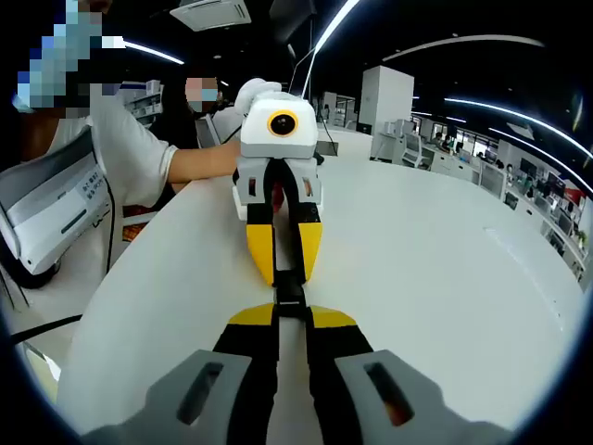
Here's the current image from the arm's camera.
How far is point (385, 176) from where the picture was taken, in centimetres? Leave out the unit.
45.8
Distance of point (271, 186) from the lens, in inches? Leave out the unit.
8.1
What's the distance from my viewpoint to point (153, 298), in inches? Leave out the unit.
4.7
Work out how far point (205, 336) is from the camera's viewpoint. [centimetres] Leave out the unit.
10.3
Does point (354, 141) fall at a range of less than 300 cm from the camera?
yep
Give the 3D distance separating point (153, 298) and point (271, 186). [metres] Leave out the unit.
0.161
